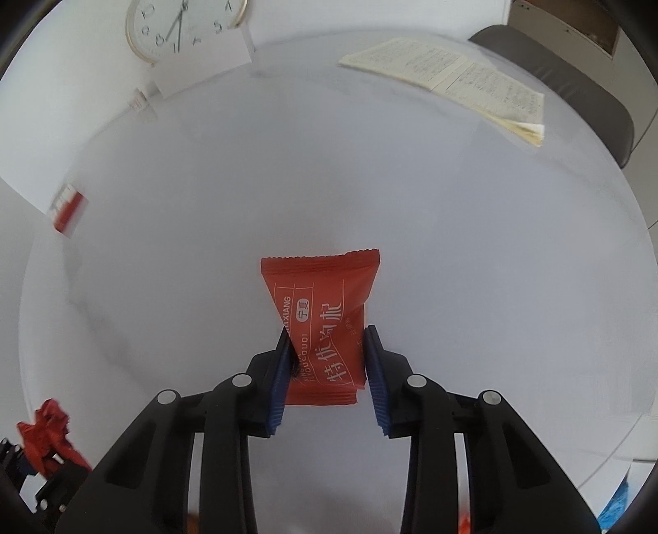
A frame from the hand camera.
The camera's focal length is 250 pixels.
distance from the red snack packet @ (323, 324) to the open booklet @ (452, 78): 0.383 m
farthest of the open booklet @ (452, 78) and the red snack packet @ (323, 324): the open booklet
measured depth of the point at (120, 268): 0.205 m
